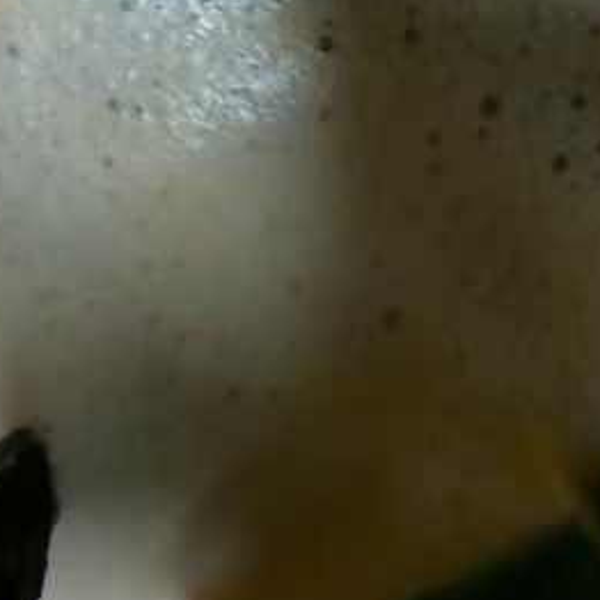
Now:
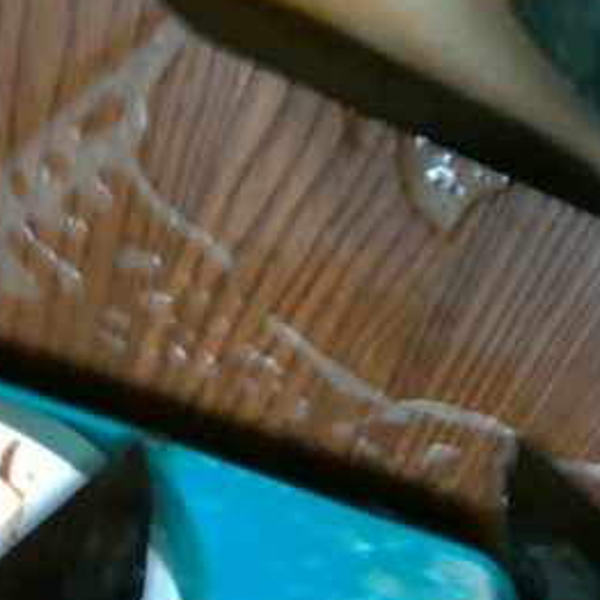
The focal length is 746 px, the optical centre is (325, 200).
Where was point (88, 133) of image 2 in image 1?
out of view
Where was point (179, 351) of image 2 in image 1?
out of view
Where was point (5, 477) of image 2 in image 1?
out of view
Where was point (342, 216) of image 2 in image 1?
out of view
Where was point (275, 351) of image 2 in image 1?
out of view
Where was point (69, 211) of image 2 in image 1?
out of view
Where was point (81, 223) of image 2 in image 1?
out of view
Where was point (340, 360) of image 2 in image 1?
out of view
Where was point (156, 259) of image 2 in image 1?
out of view
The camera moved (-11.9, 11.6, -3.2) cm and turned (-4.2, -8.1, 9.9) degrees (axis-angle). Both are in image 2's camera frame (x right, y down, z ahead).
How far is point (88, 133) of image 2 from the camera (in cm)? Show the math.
Same point in image 1: out of view, so can't triangulate
Depth by eye ≈ 20.5 cm
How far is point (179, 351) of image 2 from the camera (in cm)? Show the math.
Same point in image 1: out of view, so can't triangulate
Depth by eye ≈ 23.5 cm
